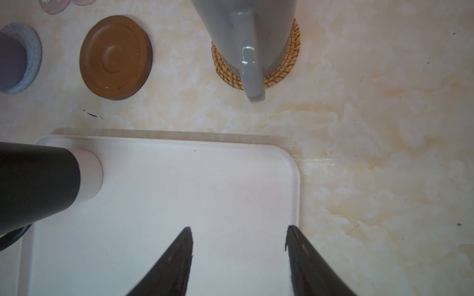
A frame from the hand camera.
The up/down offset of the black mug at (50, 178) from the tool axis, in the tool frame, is 22 mm down.
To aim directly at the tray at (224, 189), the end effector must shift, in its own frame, down.
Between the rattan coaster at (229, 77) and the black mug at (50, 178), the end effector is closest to the rattan coaster.
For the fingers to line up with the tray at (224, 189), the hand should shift 15 mm to the left.
